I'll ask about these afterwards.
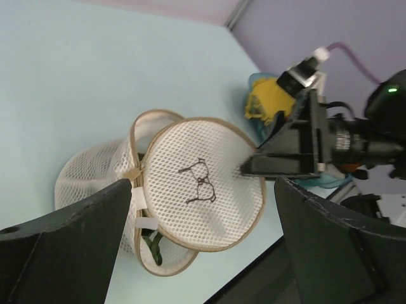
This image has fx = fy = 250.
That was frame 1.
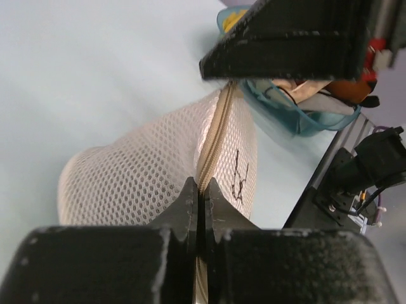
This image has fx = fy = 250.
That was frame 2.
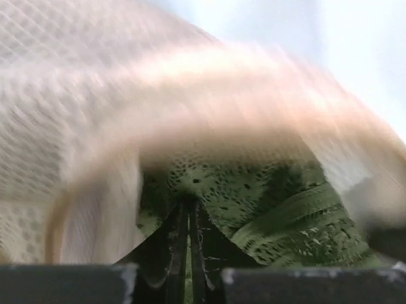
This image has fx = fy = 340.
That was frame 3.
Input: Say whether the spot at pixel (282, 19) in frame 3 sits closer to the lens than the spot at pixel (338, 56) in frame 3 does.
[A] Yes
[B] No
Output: A
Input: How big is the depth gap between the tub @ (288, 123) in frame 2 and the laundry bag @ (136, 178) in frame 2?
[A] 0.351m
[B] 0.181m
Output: A
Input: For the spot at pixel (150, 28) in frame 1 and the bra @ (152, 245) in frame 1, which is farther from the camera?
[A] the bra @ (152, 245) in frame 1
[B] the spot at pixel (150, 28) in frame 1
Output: B
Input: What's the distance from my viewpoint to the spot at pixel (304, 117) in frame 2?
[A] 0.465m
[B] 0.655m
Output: A
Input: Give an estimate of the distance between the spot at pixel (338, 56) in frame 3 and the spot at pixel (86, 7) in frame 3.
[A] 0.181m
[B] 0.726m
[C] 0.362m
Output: A
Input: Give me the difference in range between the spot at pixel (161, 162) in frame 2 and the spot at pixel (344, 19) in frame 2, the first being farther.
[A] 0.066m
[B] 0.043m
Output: B
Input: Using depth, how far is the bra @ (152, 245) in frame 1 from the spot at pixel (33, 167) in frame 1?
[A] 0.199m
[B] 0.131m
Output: A
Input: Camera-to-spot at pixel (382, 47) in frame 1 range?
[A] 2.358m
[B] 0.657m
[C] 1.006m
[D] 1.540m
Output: B
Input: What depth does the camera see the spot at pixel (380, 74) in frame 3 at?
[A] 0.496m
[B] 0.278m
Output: B
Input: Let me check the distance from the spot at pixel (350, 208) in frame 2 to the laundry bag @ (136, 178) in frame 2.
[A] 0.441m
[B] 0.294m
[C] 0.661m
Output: A
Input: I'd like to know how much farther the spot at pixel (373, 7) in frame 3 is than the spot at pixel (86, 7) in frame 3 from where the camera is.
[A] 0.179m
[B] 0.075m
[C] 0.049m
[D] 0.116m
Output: D
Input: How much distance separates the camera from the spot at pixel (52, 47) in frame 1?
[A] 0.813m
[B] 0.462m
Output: B
